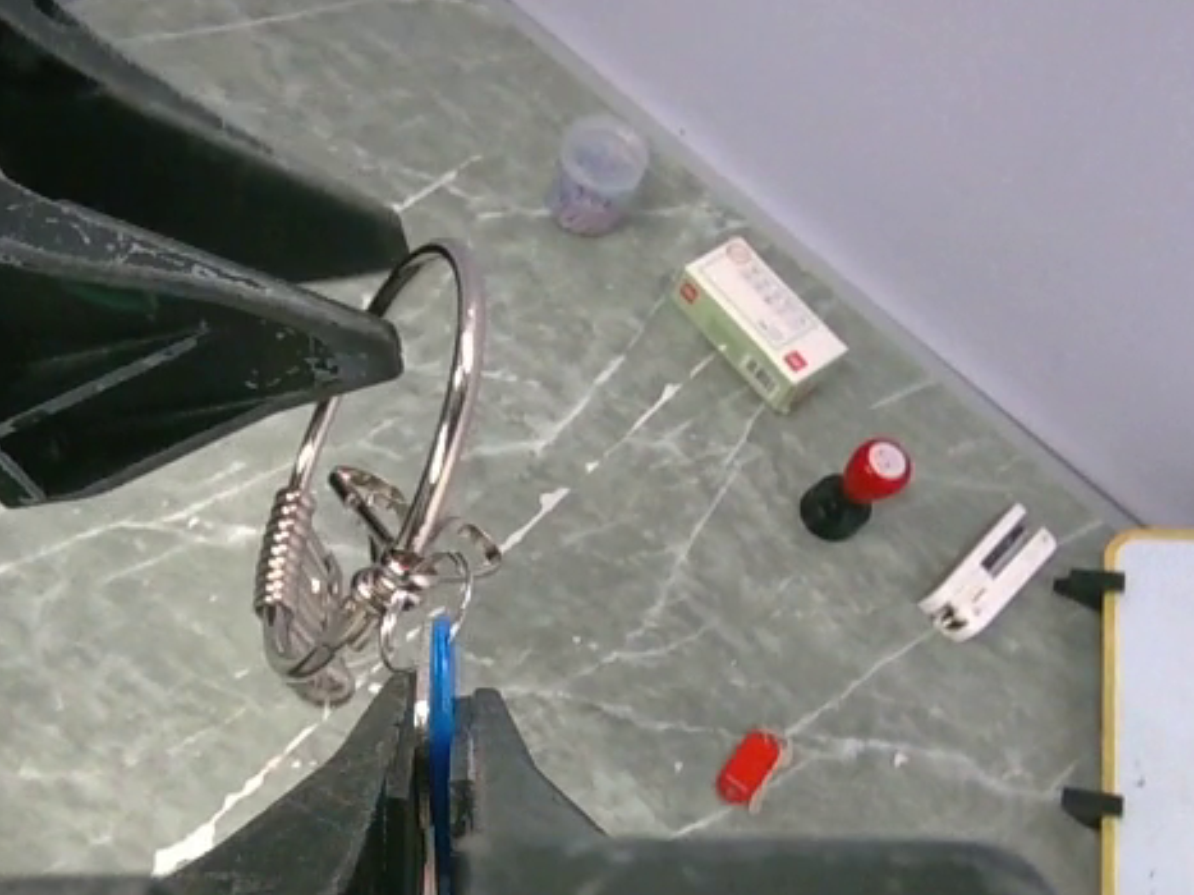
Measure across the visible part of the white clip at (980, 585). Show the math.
Real size ≈ 8.3 cm
Edge pixels: (939, 630), (1025, 538)
Size in the image = √((1025 - 939)² + (630 - 538)²) = 126 px
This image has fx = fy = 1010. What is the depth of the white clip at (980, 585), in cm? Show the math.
Distance from the camera = focal length × real size / size in the image = 1010 × 8.3 / 126 = 66.5 cm
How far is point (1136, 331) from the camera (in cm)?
63.4
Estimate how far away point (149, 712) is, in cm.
53.8
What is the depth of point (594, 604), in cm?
60.7
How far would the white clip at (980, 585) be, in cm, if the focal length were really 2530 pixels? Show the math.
Distance from the camera = focal length × real size / size in the image = 2530 × 8.3 / 126 = 166.7 cm
